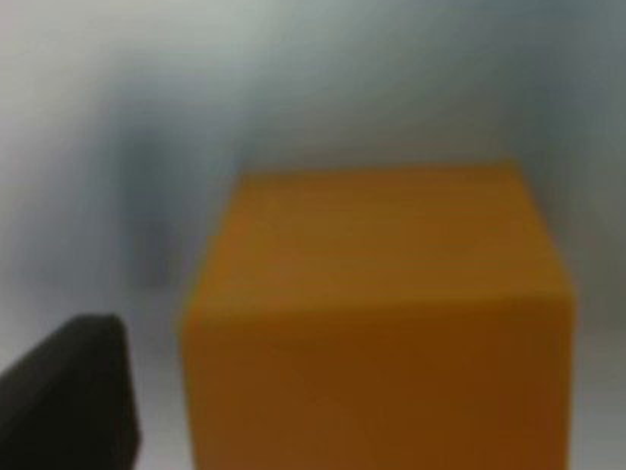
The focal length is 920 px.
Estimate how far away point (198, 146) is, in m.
0.132
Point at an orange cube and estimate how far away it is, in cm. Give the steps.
Position in the image: (379, 314)
Opposite edges: (184, 321), (573, 321)
Apparent size = 573 - 184 = 389 px
Physical size ~ 3.9 cm
Depth = focal length * physical size / apparent size = 920 * 3.9 / 389 = 9.2 cm
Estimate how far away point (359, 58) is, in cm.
13.0
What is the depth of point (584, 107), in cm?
13.3
